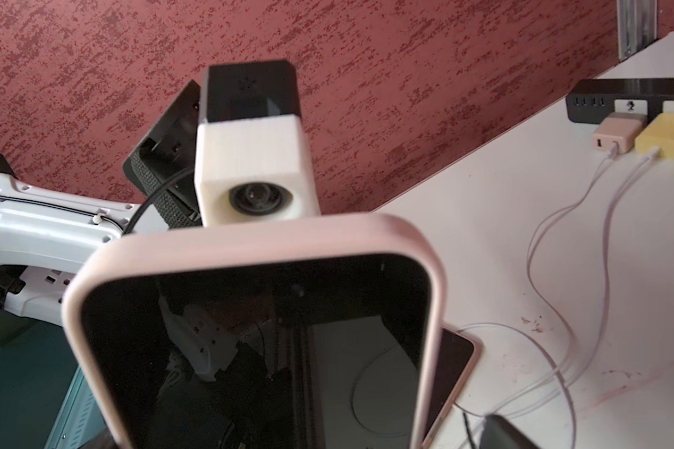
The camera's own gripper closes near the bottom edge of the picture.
What lateral and vertical jog brings the TCP onto the line toward the pink-cased phone at (345, 235)? right: 0.7 centimetres / up: 5.9 centimetres
Depth reading at the pink-cased phone at (345, 235)? 6.5 centimetres
